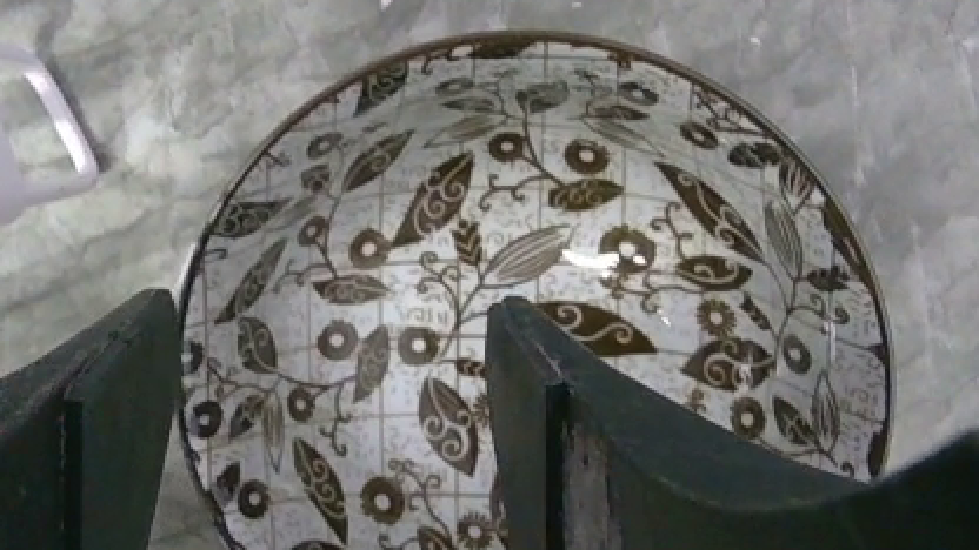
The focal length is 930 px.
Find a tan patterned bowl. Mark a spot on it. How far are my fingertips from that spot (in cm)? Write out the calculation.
Where the fingertips would meet: at (346, 307), depth ≈ 14.9 cm
Tan patterned bowl: at (580, 175), depth ≈ 18.6 cm
Forward = object depth - fingertip depth = 18.6 - 14.9 = 3.7 cm
Right of the fingertips ≈ 4.6 cm
Down from the fingertips ≈ -2.2 cm
Total distance = sqrt(forward^2 + right^2 + down^2) = sqrt(3.7^2 + 4.6^2 + (-2.2)^2) = 6.3 cm
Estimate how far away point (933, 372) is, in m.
0.198
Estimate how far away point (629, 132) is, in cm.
17.0
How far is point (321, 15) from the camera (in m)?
0.208
